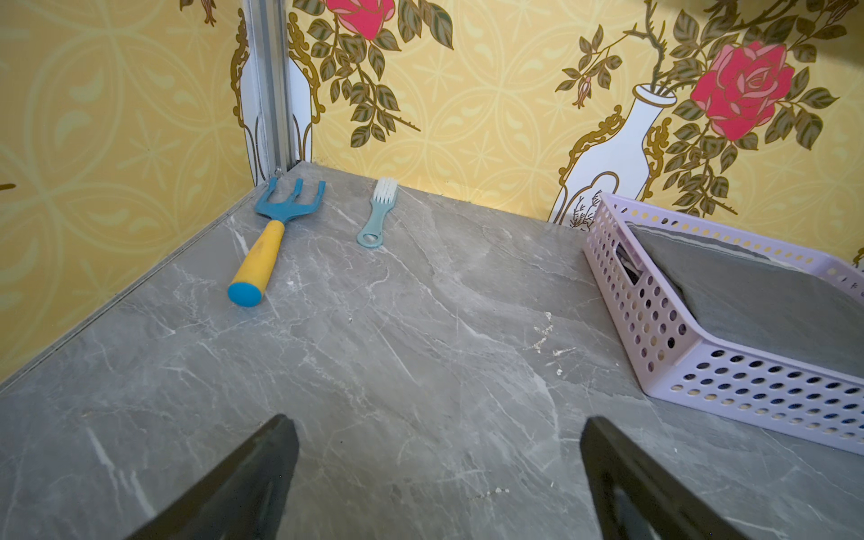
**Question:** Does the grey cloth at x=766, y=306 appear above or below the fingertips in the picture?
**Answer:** above

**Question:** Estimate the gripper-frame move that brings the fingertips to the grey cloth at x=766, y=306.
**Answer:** right by 0.340 metres, down by 0.089 metres, forward by 0.192 metres

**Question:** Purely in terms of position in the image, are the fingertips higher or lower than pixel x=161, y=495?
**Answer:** higher

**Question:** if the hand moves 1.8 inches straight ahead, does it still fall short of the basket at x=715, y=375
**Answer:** yes

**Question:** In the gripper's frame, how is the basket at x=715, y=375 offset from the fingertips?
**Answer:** right by 0.223 metres, down by 0.096 metres, forward by 0.112 metres

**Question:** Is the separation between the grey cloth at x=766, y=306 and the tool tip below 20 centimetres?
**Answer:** no

